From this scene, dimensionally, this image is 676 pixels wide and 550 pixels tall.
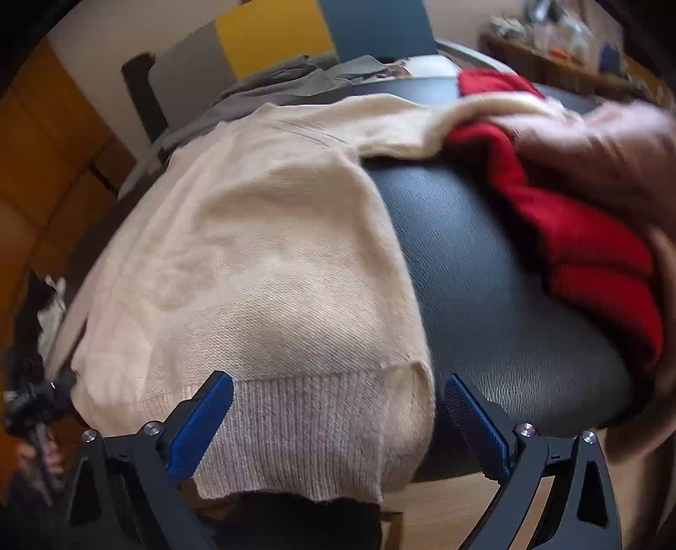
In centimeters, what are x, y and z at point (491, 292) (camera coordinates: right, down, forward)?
(9.6, -0.3, 14.3)

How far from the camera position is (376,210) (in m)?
0.163

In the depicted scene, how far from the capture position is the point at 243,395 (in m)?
0.114

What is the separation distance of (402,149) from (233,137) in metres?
0.286

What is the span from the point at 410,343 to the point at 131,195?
0.707 metres

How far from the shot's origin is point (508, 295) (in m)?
0.138

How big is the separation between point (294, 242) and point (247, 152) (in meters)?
0.187

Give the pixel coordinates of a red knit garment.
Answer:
(582, 236)

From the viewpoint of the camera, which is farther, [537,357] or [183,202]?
[183,202]

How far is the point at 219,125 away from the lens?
0.408m

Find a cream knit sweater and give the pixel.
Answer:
[270, 262]

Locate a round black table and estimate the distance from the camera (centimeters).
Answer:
(485, 296), 14.3 centimeters

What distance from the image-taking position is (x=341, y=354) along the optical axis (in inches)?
4.46

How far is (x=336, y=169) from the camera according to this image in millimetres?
182

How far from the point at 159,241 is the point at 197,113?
937 millimetres

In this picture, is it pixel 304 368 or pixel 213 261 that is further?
pixel 213 261

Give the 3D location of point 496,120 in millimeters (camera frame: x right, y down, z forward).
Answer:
(142, -157, 159)

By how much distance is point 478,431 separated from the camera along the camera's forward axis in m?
0.073

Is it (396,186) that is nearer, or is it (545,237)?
(545,237)

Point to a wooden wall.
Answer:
[46,160]

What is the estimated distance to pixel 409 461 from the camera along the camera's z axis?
3.96 inches

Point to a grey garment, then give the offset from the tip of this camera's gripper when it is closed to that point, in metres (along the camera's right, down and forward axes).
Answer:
(287, 85), offset (-0.164, -0.723, 0.495)
